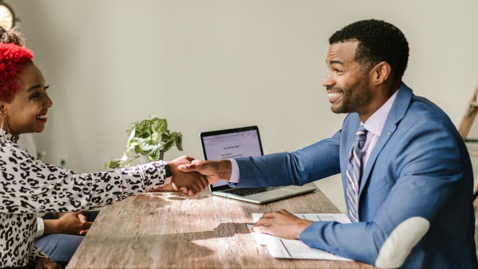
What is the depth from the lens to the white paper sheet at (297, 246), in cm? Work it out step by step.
Opposite edges: (252, 220), (350, 220)
True span parallel to the image plane: about 26.3 cm
Span in the image = 350 - 252 = 98 px
Focal length: about 530 px
Distance from the camera = focal length * true span / span in the image = 530 * 26.3 / 98 = 142.2 cm
